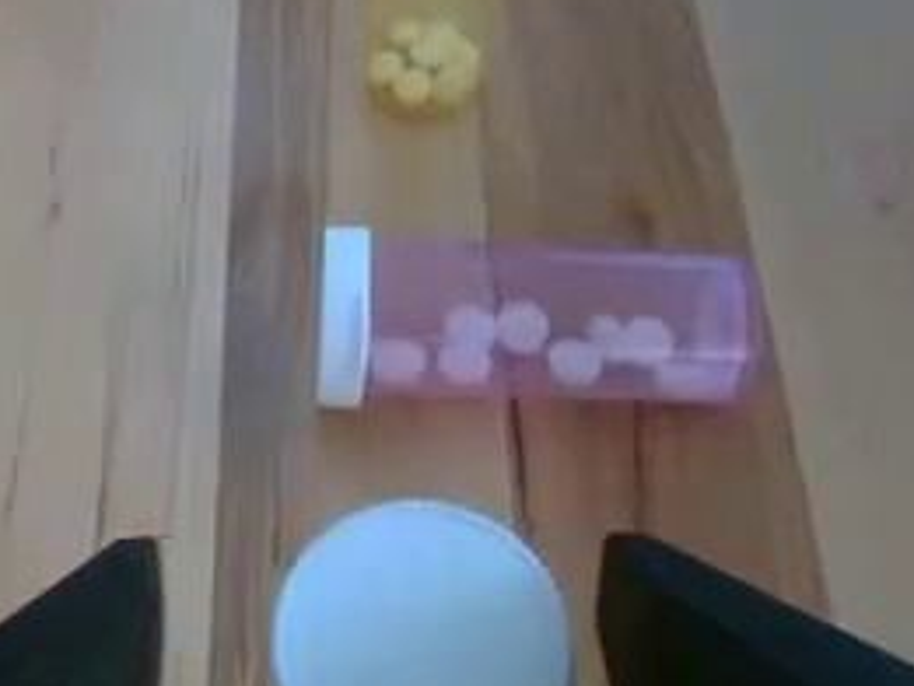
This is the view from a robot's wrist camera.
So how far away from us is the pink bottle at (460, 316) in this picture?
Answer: About 0.178m.
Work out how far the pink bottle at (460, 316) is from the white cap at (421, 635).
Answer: About 0.090m.
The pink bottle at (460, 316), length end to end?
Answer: About 0.064m.
